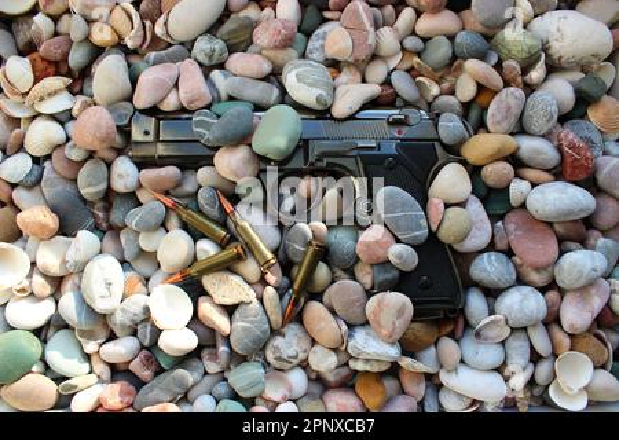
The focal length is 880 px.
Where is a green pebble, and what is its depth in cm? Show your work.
Pixel: (278, 132)
Edges: (264, 156), (292, 107)
Size in pixels = sqrt((292 - 264)^2 + (156 - 107)^2) = 56 px
True size ≈ 3.4 cm
Depth = focal length * true size / size in pixels = 880 * 3.4 / 56 = 53.4 cm
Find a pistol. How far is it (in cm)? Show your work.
Pixel: (340, 156)
Edges: (136, 114), (450, 252)
Size in pixels = sqrt((450 - 136)^2 + (252 - 114)^2) = 343 px
True size ≈ 21.7 cm
Depth = focal length * true size / size in pixels = 880 * 21.7 / 343 = 55.7 cm
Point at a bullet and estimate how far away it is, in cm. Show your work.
Pixel: (303, 278)
Edges: (282, 326), (317, 241)
Size in pixels = sqrt((317 - 282)^2 + (326 - 241)^2) = 92 px
True size ≈ 5.7 cm
Depth = focal length * true size / size in pixels = 880 * 5.7 / 92 = 54.5 cm
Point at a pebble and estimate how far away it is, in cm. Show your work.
Pixel: (560, 202)
Edges: (527, 201), (594, 202)
Size in pixels = sqrt((594 - 527)^2 + (202 - 201)^2) = 67 px
True size ≈ 4.1 cm
Depth = focal length * true size / size in pixels = 880 * 4.1 / 67 = 53.9 cm
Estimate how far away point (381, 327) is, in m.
0.54
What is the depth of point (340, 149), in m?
0.56
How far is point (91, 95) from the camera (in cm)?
57.6
